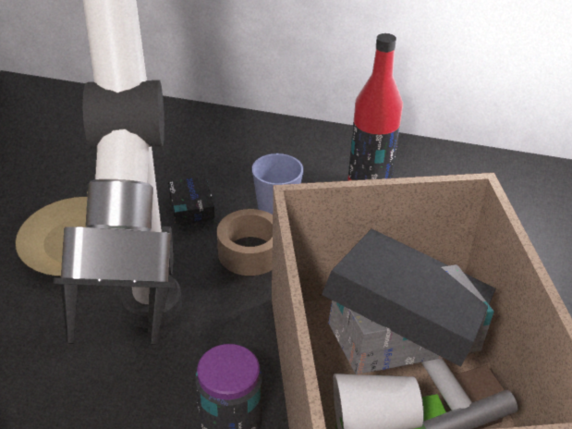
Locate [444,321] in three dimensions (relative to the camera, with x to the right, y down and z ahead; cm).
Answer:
(17.4, 11.7, 83.7)

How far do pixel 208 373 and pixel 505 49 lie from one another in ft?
2.619

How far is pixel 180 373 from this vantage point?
1.034m

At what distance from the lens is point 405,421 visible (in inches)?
33.39

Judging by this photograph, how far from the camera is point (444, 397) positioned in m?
0.907

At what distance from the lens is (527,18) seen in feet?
4.208

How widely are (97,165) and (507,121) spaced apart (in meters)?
0.912

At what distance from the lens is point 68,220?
4.143 feet

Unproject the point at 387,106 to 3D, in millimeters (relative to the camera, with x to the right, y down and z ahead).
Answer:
(159, -169, 1192)

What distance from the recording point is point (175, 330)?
1.092m

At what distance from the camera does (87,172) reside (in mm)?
1371

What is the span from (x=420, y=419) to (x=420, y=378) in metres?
0.186

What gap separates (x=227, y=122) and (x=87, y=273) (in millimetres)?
828

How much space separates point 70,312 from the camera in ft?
2.327

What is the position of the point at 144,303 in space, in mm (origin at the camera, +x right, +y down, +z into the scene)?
(-203, 128, 1083)

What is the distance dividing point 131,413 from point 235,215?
366mm

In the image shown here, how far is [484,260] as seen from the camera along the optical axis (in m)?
1.052
